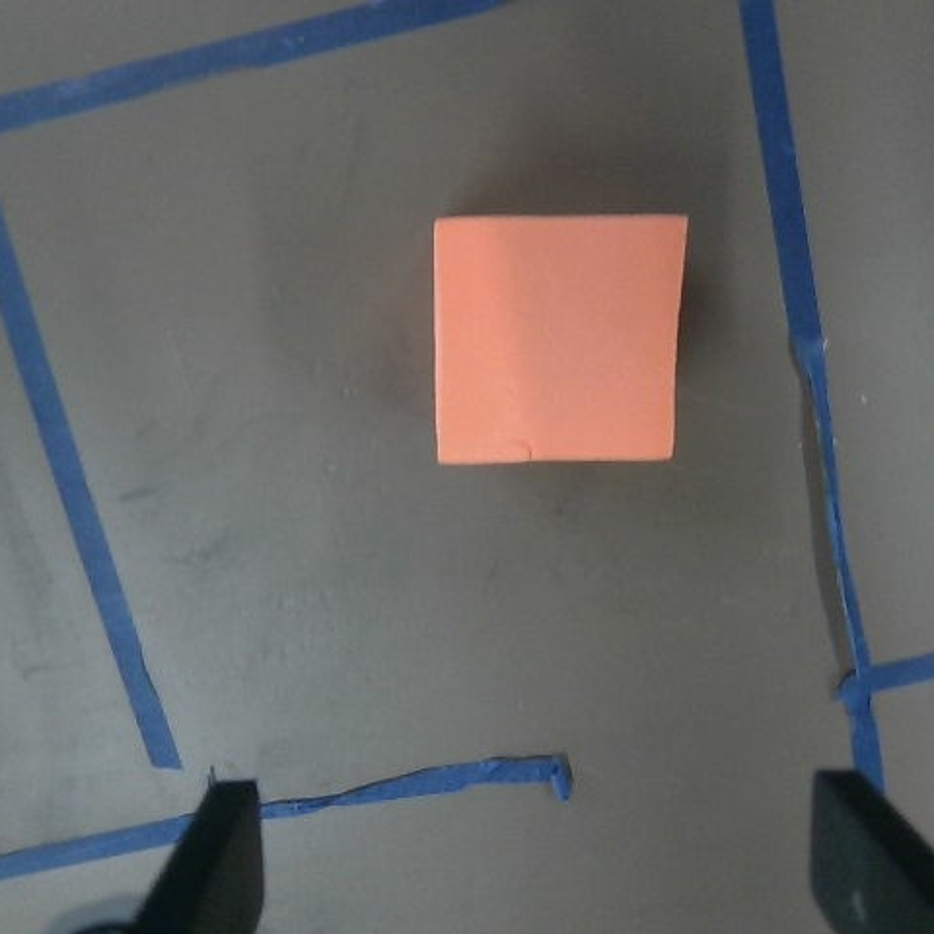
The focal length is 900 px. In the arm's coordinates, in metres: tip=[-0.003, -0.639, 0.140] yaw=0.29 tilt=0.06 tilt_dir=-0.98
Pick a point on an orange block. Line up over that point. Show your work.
Orange block: at (557, 310)
Where the gripper would land: (495, 576)
Error right in the picture ≈ 0.014 m
Error up in the picture ≈ 0.087 m
Picture right, in the arm's axes = (cos(yaw), sin(yaw)) = (cos(0.29), sin(0.29)) = (0.958, 0.286)
Picture up, in the arm's axes = (-sin(yaw), cos(yaw)) = (-0.286, 0.958)
Move = error right · picture right + error up · picture up = 0.014 · (0.958, 0.286) + 0.087 · (-0.286, 0.958) = (-0.011, 0.087) m
New position = tip + move = (-0.003, -0.639) + (-0.011, 0.087) = (-0.014, -0.552) m
Length of the move = √((-0.011)² + 0.087²) = 0.088 m
Already lined up (within 0.02 m)? 0.088 ≥ 0.02, so no
